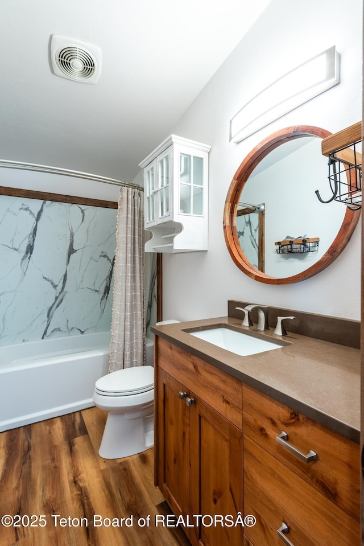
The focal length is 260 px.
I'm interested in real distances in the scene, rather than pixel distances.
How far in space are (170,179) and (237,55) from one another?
80 centimetres

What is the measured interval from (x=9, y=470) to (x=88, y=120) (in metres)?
2.58

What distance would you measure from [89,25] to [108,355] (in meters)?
2.36

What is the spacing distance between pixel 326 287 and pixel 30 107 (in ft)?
7.97

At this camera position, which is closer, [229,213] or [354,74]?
[354,74]

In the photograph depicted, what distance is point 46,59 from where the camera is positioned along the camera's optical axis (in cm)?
158

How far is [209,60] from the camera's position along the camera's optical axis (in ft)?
5.35

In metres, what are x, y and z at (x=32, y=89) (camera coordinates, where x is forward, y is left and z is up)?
(1.83, 1.07, 1.30)

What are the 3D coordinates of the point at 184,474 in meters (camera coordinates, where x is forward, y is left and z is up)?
(1.09, -0.01, -0.85)

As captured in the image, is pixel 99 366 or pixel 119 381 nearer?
pixel 119 381

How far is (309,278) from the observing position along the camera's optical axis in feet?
3.59

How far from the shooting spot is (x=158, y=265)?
2629mm

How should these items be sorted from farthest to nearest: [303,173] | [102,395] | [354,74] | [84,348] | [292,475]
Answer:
[84,348]
[102,395]
[303,173]
[354,74]
[292,475]

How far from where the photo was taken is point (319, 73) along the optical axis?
1.02m

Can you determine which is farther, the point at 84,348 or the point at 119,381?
the point at 84,348

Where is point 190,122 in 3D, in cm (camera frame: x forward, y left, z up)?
(204, -7, 119)

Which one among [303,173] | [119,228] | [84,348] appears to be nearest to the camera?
[303,173]

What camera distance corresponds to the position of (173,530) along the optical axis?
121 cm

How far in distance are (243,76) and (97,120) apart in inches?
51.5

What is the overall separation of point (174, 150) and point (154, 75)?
56cm

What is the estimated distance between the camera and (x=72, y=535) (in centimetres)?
118

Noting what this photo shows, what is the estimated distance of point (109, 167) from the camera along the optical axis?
121 inches

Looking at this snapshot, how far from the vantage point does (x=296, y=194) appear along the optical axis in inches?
46.1
